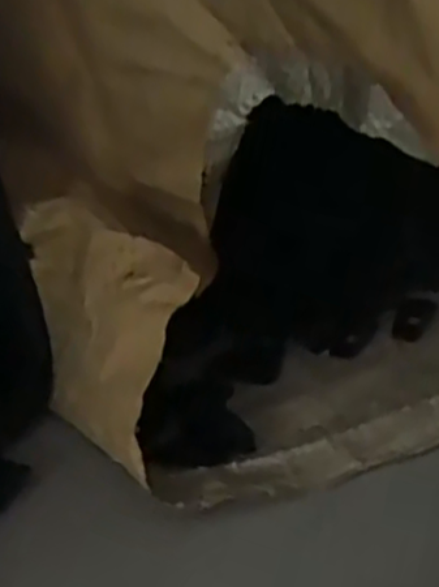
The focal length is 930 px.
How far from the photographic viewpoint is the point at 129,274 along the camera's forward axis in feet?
1.434

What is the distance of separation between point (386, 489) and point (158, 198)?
192mm

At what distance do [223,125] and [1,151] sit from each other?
0.170m

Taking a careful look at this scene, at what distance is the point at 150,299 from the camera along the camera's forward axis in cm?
42.5

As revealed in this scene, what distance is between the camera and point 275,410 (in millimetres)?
487

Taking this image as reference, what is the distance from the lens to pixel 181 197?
0.487 m

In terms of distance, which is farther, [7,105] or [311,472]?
[7,105]

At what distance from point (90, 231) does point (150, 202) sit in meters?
0.062

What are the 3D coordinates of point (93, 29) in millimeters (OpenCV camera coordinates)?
(-55, -116, 449)

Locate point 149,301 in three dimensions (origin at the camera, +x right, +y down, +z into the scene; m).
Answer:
(-0.031, 0.005, 0.425)

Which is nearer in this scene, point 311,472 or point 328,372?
point 311,472

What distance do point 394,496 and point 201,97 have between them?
0.200 meters

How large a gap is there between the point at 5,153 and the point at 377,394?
23.8 cm

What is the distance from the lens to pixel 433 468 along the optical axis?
1.413 feet

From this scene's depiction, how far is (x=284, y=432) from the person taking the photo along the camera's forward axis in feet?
1.547

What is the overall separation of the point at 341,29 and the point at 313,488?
0.708ft

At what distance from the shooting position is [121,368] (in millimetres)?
420

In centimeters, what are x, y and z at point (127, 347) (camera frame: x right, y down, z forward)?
(-4.1, 2.5, 42.2)

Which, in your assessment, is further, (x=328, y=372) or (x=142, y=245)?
(x=328, y=372)

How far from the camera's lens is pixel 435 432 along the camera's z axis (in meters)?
0.455

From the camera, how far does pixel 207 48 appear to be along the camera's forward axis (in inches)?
15.83
